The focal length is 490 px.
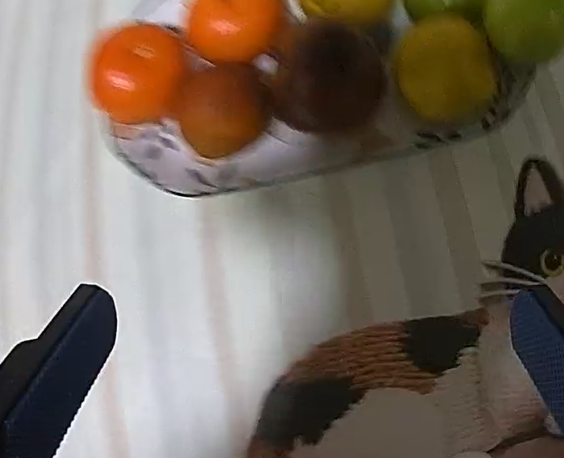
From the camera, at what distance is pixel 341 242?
0.899ft

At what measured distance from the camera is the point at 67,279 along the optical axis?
0.30 metres

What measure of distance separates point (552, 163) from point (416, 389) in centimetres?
15.4

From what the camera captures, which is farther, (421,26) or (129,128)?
(129,128)

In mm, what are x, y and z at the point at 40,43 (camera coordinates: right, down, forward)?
(-206, -146, 349)

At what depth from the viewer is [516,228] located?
25.5cm

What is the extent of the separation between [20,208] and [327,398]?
24.7 centimetres

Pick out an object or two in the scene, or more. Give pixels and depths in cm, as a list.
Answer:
- patterned oval tray [229,175]: 27.6 cm
- brown fruit [332,76]: 22.1 cm

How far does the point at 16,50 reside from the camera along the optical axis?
35.4 centimetres

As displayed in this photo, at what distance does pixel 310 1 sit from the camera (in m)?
0.25

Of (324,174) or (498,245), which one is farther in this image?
(324,174)

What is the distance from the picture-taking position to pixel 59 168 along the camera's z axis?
0.32 meters

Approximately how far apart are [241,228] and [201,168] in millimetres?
43

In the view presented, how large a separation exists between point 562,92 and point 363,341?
0.20m

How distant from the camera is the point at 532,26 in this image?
0.667 feet

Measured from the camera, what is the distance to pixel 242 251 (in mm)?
284

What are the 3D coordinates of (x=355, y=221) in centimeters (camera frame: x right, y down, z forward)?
(4.2, -0.4, 27.5)

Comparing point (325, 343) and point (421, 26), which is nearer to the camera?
point (421, 26)
